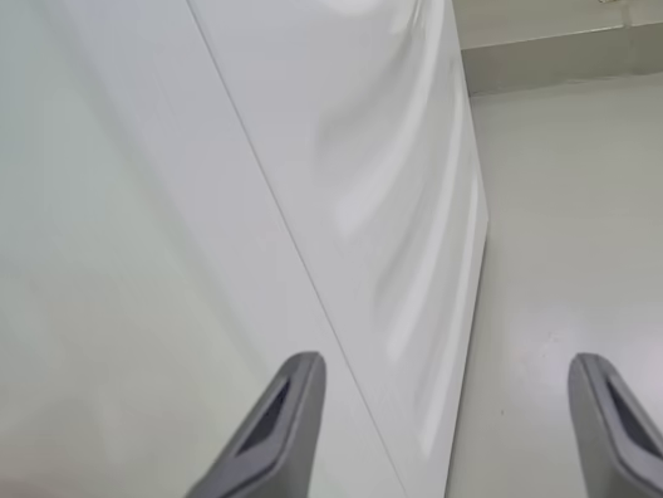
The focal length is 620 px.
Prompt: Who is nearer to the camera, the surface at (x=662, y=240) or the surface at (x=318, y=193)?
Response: surface at (x=318, y=193)

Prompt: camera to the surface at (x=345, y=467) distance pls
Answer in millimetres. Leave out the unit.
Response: 274

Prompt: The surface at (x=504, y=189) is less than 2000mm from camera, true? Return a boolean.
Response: true

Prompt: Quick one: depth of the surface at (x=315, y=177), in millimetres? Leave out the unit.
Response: 260

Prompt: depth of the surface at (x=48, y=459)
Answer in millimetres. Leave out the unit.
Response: 300

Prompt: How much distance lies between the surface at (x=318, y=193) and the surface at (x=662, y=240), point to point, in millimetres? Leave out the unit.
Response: 457

